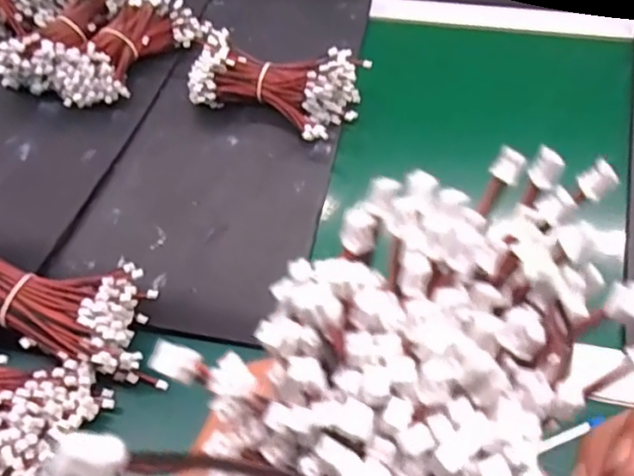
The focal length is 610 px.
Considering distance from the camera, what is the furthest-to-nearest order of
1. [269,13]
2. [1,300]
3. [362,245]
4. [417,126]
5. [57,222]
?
[417,126]
[269,13]
[57,222]
[1,300]
[362,245]

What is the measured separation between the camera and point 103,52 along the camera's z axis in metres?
0.583

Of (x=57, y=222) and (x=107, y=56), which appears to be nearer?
(x=57, y=222)

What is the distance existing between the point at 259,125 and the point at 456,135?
1.669ft

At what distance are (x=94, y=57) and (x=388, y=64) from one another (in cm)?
50.6

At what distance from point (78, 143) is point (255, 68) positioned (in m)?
0.182

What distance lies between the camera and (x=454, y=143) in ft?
3.324

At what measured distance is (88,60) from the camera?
0.580 metres

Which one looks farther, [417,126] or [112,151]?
[417,126]

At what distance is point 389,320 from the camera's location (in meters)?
0.120

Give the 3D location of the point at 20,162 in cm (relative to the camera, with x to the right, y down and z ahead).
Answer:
(-26.4, -6.7, 54.0)

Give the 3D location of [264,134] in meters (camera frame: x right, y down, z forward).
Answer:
(-0.051, -0.099, 0.583)

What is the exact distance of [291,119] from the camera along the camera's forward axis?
57.3 cm

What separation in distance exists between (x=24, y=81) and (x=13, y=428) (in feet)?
1.178

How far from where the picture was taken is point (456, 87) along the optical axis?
37.99 inches

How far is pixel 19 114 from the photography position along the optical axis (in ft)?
1.920

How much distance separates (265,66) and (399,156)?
0.453 m

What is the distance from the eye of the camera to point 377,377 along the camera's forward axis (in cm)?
11.2

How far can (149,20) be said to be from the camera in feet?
2.058

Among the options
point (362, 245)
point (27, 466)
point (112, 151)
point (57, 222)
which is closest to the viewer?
point (362, 245)

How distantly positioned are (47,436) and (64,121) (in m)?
0.323

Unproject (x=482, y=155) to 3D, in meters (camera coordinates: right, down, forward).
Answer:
(0.277, -0.139, 1.016)

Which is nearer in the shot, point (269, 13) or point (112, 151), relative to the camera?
point (112, 151)
